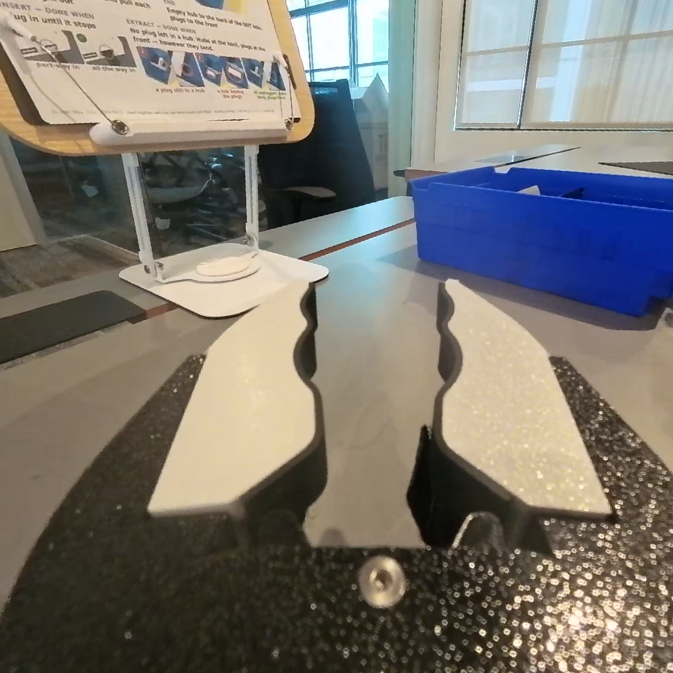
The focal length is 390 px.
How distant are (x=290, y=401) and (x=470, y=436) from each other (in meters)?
0.037

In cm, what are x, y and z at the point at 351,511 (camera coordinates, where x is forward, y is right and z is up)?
(19.5, 1.0, -8.5)

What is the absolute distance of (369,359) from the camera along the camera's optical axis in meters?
0.310

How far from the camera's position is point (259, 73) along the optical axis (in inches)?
17.52

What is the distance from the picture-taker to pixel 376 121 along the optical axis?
4004 millimetres

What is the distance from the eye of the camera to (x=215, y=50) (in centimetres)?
40.6

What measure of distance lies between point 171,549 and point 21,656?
1.7 cm

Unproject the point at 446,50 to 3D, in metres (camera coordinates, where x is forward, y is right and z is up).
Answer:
(3.755, 1.172, 2.986)

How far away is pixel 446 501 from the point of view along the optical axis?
7.7cm

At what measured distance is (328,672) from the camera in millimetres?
45

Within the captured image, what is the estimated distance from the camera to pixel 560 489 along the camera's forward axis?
6.3 cm

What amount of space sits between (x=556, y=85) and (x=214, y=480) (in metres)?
4.530

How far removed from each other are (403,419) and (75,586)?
20.6 centimetres

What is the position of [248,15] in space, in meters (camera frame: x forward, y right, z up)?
(0.432, -0.096, 0.365)

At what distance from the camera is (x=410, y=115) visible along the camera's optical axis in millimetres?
3997

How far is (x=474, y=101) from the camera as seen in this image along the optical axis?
384.1 centimetres

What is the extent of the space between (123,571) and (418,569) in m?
0.041
